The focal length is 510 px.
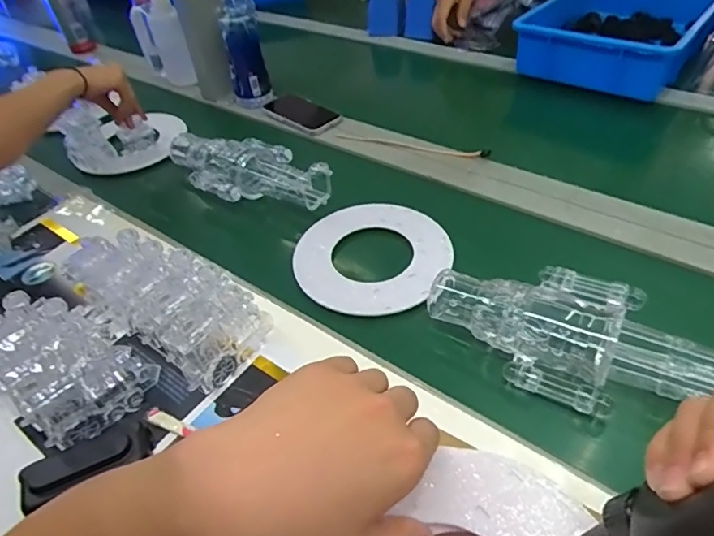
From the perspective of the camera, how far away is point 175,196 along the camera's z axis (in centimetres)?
77.5

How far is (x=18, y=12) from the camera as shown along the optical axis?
1522mm

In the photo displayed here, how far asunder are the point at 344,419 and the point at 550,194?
21.74 inches

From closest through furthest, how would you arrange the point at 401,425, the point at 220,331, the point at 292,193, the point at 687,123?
the point at 401,425 → the point at 220,331 → the point at 292,193 → the point at 687,123

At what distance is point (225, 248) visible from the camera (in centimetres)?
80.1

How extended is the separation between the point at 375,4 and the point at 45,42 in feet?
3.15

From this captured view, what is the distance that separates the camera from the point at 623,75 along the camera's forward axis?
2.741 feet

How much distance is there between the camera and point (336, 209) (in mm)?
700

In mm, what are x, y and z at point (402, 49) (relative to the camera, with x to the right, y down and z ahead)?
(99, -482, 1113)

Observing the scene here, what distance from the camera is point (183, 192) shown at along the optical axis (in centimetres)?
77.2

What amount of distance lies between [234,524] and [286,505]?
2.3 centimetres

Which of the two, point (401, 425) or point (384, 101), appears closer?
point (401, 425)

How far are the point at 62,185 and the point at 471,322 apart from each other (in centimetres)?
67.7

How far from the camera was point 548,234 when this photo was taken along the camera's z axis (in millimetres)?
683

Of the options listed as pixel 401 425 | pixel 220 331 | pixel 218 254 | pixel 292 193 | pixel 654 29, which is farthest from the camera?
pixel 654 29

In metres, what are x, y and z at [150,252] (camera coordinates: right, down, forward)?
(-0.229, -0.017, 0.561)

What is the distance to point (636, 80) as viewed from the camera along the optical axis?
832 millimetres

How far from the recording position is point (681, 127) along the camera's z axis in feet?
3.14

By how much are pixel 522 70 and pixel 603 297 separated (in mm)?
598

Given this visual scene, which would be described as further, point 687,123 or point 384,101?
point 384,101

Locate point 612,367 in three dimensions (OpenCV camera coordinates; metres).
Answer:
(0.235, 0.092, 0.466)

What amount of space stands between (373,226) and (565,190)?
0.899ft
